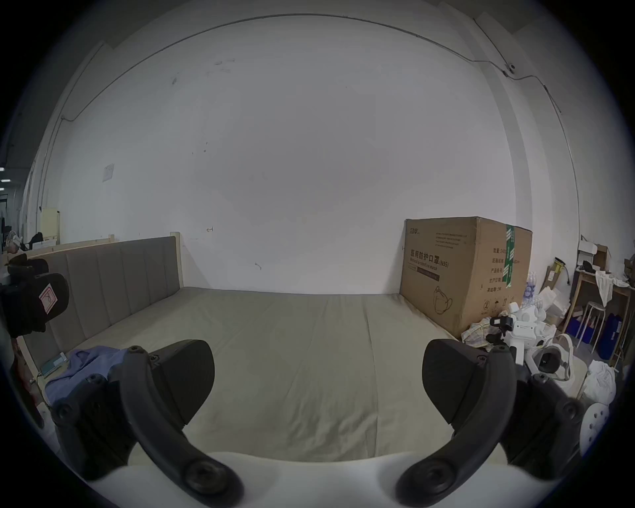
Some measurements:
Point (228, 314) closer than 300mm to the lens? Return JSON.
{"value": false}
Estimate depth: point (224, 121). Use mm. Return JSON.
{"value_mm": 972}
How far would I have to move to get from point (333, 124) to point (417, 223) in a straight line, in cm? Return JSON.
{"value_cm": 79.8}
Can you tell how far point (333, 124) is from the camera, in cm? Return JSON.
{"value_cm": 99.8}
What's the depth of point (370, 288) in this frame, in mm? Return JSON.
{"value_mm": 1166}
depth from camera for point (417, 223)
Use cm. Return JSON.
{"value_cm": 99.0}
